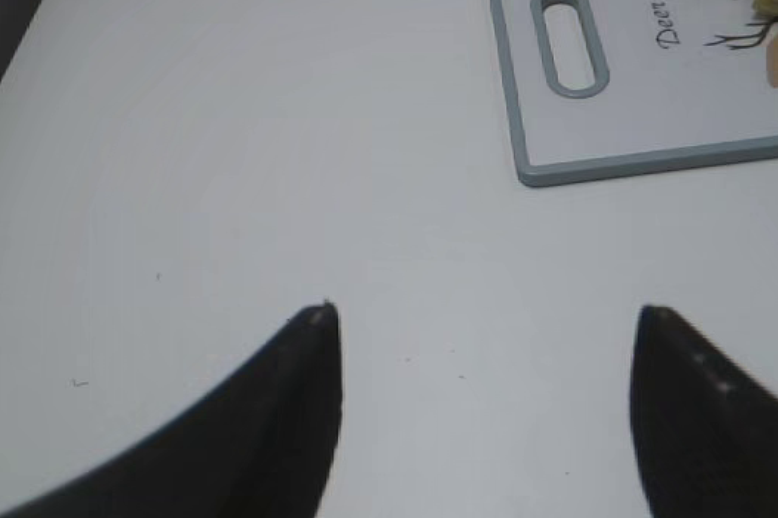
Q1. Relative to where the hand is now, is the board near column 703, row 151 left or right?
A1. Right

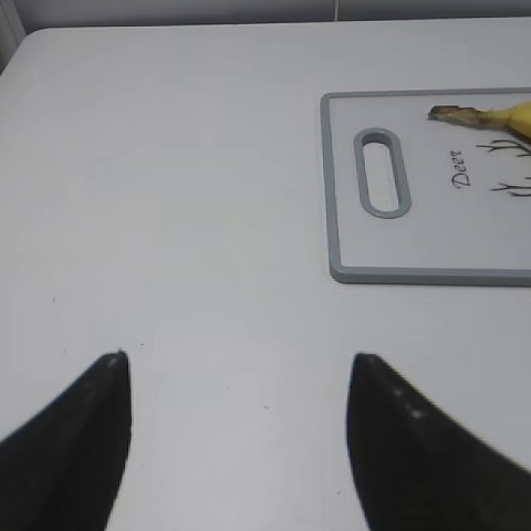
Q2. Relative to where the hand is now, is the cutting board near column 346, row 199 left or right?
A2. Right

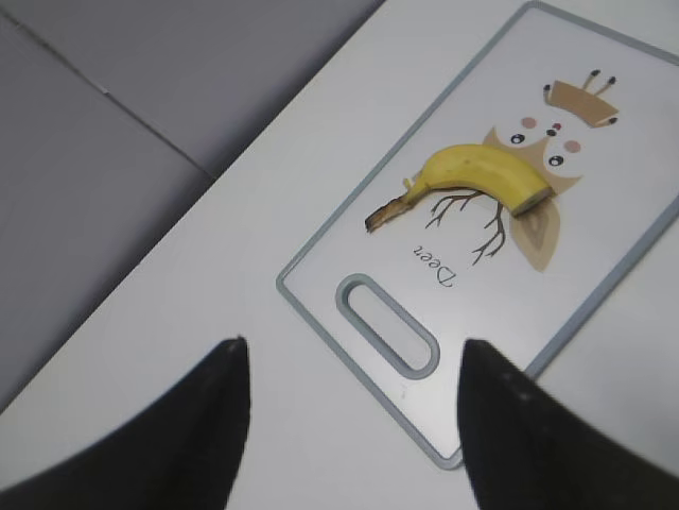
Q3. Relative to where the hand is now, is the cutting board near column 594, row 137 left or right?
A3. Right

